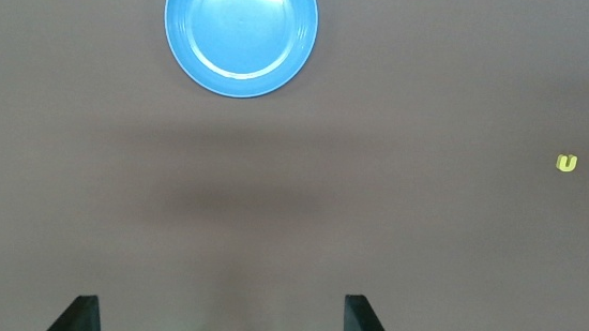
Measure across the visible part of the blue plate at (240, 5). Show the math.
Actual size ≈ 19.7 cm
Opposite edges: (165, 18), (317, 18)
Apparent size = 317 − 165 = 152 px
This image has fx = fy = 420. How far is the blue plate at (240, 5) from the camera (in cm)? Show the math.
Distance = focal length × actual size ÷ apparent size = 420 × 19.7 ÷ 152 = 54.4 cm
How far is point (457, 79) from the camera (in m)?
0.58
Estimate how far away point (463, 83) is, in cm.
57.9
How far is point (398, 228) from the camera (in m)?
0.64
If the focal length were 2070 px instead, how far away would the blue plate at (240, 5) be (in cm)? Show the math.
Distance = focal length × actual size ÷ apparent size = 2070 × 19.7 ÷ 152 = 268.3 cm
